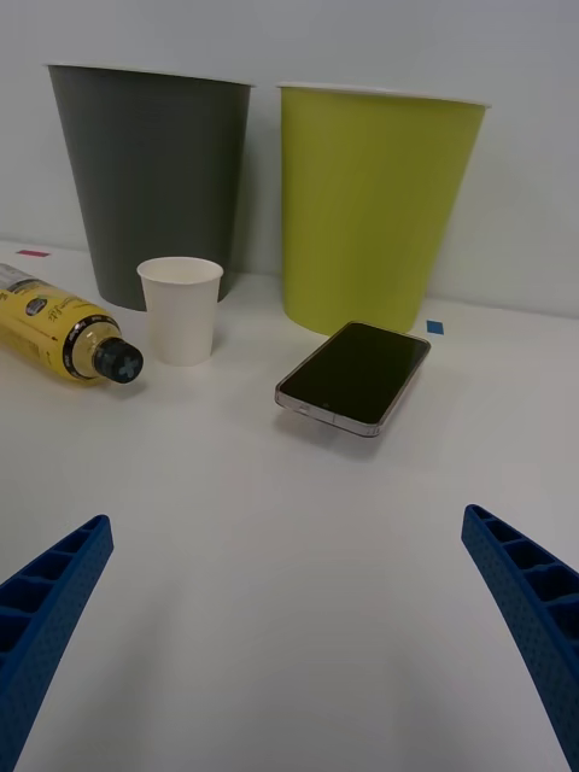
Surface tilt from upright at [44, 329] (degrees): 36°
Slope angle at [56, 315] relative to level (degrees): 32°
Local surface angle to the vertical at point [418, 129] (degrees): 10°
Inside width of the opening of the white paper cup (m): 0.066 m
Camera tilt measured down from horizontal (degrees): 31°
